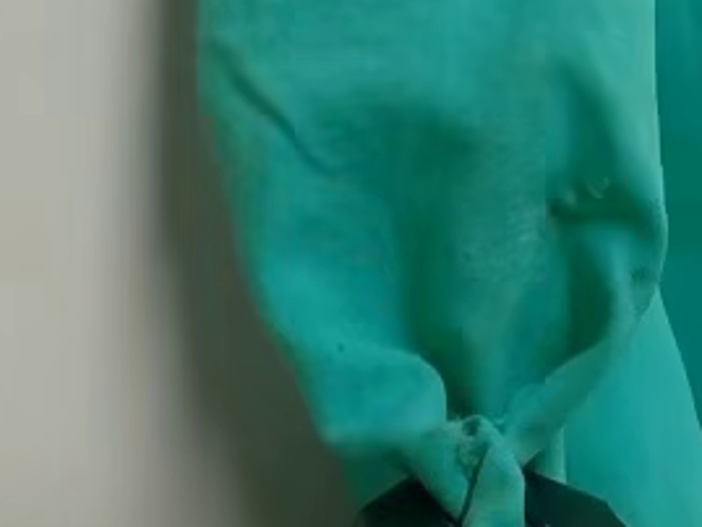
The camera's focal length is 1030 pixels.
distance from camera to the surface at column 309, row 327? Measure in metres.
0.097 meters

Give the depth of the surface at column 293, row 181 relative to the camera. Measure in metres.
0.103 meters

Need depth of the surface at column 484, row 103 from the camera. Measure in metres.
0.103 meters

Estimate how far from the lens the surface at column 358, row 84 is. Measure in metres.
0.105 meters

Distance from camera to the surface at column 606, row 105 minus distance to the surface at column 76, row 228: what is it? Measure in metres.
-0.024 meters

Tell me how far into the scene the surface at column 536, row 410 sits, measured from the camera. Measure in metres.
0.090 meters

